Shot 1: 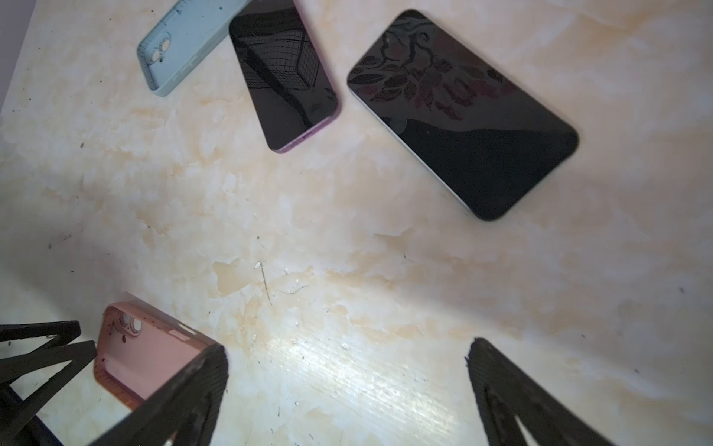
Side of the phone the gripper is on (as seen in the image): left
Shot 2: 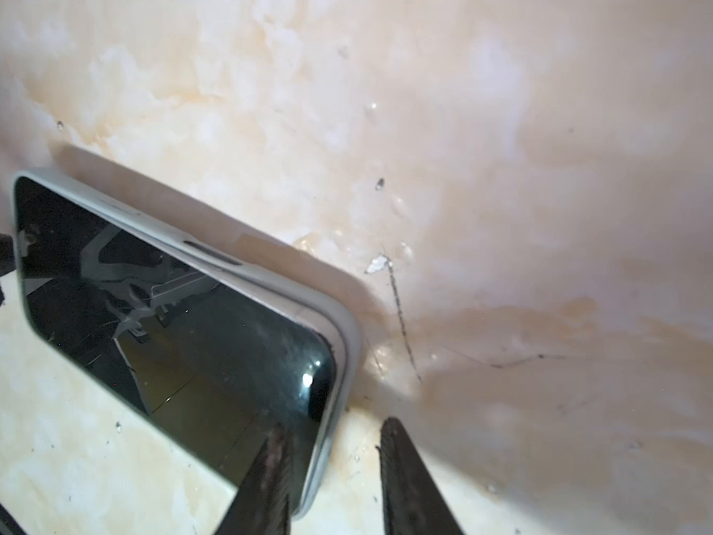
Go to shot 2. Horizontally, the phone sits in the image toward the left.
